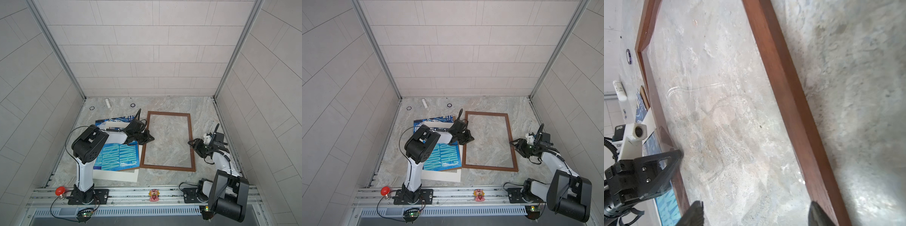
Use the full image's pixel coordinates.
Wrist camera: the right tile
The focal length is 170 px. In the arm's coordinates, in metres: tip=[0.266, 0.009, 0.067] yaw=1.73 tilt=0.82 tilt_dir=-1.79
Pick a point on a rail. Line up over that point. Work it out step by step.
Rail: pixel (785, 84)
Where the gripper would land: (799, 177)
Error right in the picture ≈ -0.013 m
Error up in the picture ≈ 0.065 m
Picture right, in the arm's axes = (cos(yaw), sin(yaw)) = (cos(1.73), sin(1.73)) = (-0.159, 0.987)
Picture up, in the arm's axes = (-sin(yaw), cos(yaw)) = (-0.987, -0.159)
Move = error right × picture right + error up × picture up = -0.013 × (-0.159, 0.987) + 0.065 × (-0.987, -0.159) = (-0.062, -0.023) m
Goal = tip + move = (0.266, 0.009) + (-0.062, -0.023) = (0.204, -0.014) m
Length of the move = √((-0.062)² + (-0.023)²) = 0.066 m
Lined up to begin with (within 0.02 m)? 0.066 ≥ 0.02, so no
